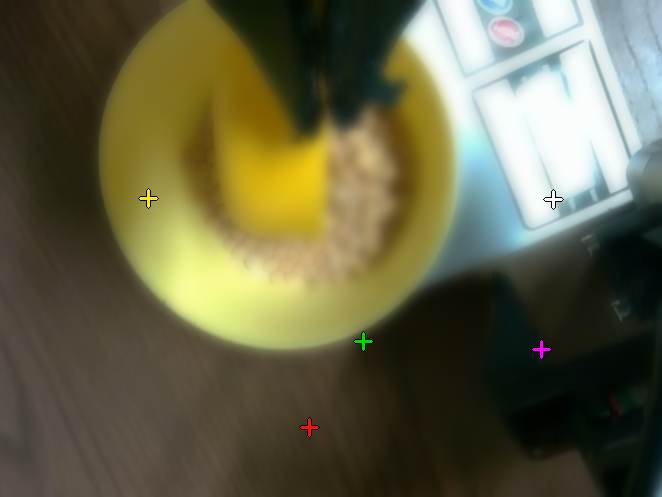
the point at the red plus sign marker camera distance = 253mm
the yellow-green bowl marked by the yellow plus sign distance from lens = 168mm
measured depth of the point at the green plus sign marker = 240mm
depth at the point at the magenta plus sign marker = 151mm
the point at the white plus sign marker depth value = 196mm
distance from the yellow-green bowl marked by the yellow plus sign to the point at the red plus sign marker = 157mm
